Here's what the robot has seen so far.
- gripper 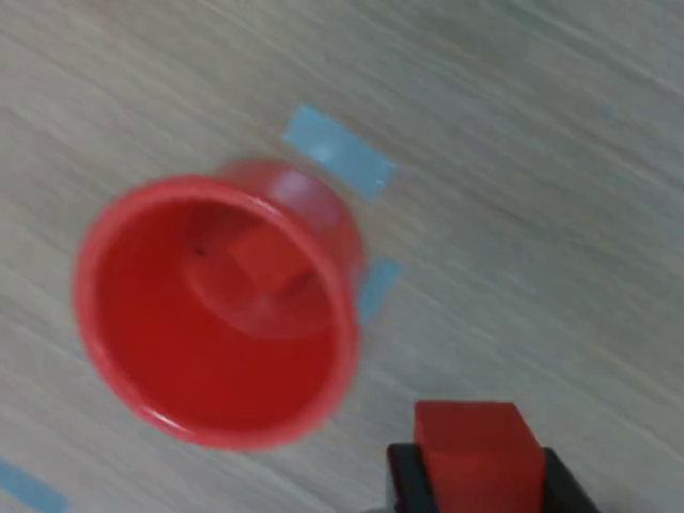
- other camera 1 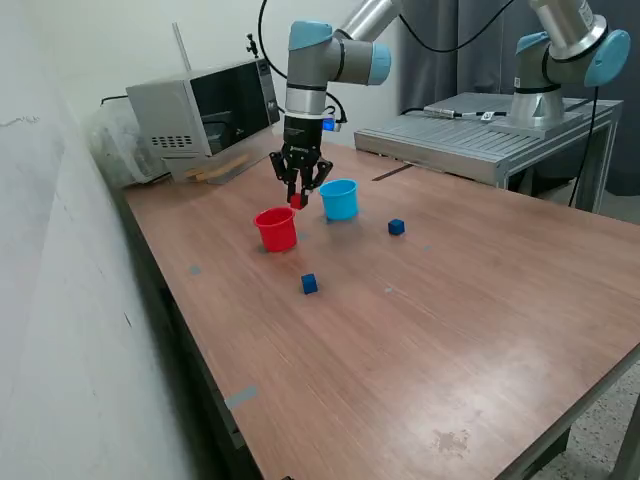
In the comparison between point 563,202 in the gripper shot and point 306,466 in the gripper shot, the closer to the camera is point 563,202 in the gripper shot.
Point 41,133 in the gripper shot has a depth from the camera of 28 cm.
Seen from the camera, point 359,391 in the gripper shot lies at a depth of 30 cm.
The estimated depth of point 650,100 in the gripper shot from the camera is 23 cm.
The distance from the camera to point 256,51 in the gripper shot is 25 cm.
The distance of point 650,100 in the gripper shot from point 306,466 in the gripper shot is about 22 cm.
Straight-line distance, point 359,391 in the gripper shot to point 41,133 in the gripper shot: 18 cm.
